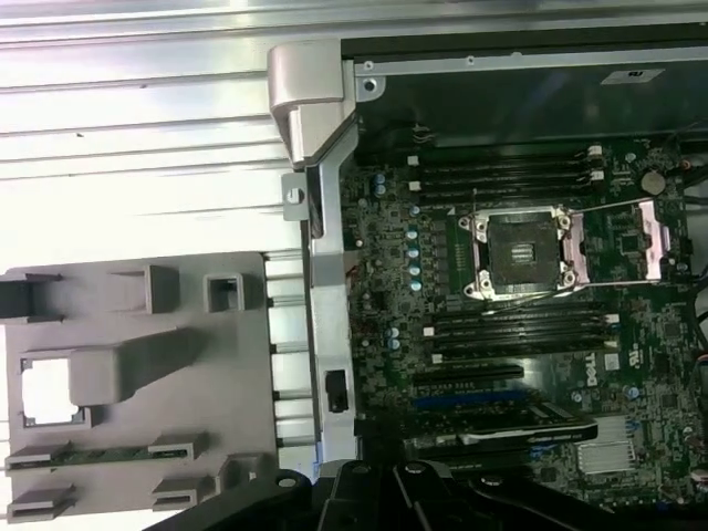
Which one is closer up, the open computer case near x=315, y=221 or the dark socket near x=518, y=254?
open computer case

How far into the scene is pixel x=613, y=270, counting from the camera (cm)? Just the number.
36.5

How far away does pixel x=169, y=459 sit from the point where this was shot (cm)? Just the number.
33.9

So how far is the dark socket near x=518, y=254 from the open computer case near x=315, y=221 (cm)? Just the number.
20.7

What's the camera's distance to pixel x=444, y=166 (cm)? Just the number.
36.3

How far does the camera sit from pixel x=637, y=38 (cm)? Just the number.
21.6

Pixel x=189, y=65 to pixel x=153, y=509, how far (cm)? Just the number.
36.4

